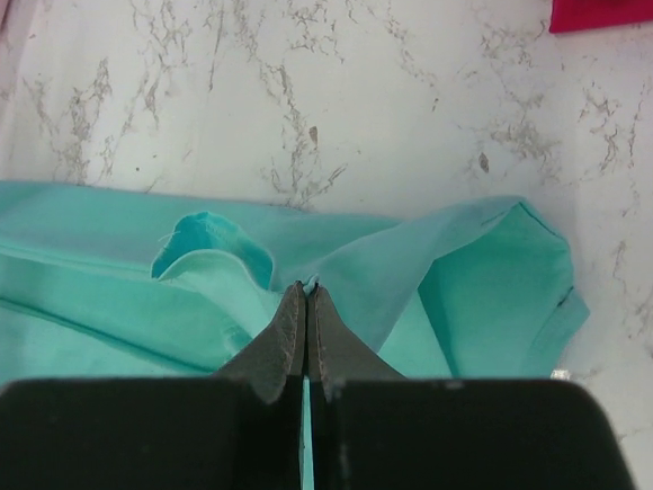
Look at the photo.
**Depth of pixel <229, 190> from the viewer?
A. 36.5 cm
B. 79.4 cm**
A. 36.5 cm

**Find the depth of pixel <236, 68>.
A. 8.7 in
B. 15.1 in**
B. 15.1 in

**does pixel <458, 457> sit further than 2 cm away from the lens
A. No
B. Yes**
B. Yes

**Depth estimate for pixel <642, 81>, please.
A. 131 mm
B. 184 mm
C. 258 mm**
C. 258 mm

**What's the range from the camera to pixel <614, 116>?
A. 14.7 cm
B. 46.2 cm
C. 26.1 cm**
C. 26.1 cm

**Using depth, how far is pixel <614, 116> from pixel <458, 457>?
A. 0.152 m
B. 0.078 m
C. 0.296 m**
C. 0.296 m

